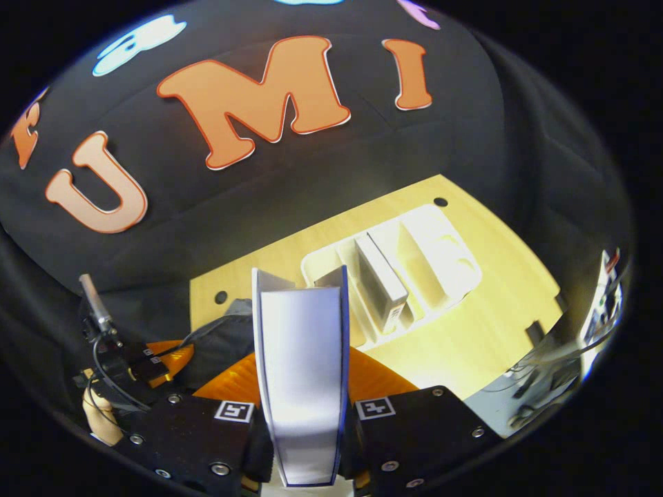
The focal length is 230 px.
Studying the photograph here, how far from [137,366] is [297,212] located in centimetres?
66.0

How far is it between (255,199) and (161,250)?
1.256ft

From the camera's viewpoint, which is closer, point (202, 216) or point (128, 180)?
point (128, 180)

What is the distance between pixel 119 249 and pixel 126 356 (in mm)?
516

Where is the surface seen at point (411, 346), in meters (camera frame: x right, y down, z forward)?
(0.210, 0.270, 0.477)

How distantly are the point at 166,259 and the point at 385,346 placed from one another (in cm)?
76.4

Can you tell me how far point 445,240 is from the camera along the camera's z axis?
1.514 feet

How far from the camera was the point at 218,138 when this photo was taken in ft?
1.312

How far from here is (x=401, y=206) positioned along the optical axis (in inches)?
30.22

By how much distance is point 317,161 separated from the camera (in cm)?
59.1

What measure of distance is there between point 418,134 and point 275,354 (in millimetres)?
812

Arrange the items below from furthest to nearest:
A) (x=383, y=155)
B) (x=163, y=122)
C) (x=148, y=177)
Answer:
(x=383, y=155) → (x=148, y=177) → (x=163, y=122)

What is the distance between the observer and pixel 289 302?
91 millimetres

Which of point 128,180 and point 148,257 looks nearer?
point 128,180

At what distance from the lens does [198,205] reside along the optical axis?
52.2 centimetres

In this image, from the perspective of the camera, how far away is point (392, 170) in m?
0.739

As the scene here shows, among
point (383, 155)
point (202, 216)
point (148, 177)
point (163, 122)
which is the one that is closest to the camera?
point (163, 122)

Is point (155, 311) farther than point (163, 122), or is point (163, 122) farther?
point (155, 311)

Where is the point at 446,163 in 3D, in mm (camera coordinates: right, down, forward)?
(514, -411, 801)

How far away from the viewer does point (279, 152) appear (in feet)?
1.676

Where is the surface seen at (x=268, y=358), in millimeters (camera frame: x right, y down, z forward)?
(-25, 52, 78)

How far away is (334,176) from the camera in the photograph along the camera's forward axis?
0.660 metres

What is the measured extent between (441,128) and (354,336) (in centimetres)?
84.3
